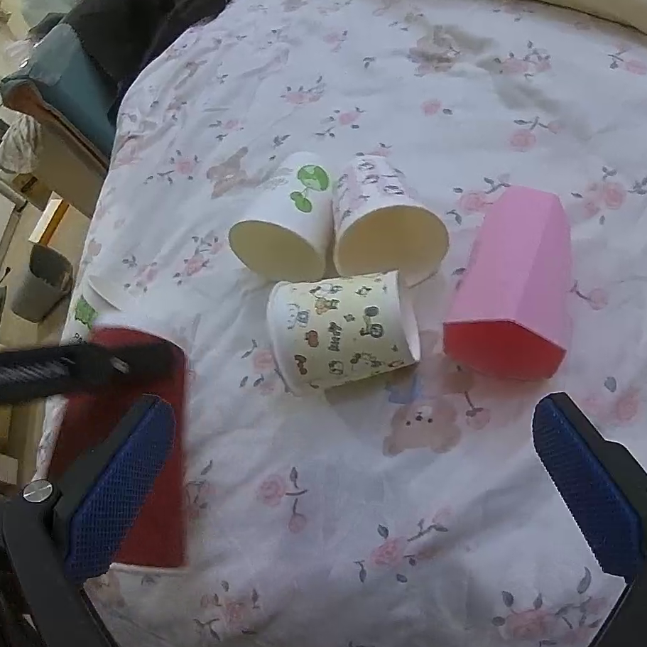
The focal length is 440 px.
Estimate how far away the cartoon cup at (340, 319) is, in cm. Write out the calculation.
Actual span ≈ 5.8 cm
Endpoints: (332, 277), (353, 382)
Span in pixels = √((353 - 332)² + (382 - 277)²) = 107 px
Depth = focal length · actual span / span in pixels = 440 · 5.8 / 107 = 23.9 cm
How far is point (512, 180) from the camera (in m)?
0.291
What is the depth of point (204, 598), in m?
0.205
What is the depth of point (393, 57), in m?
0.426
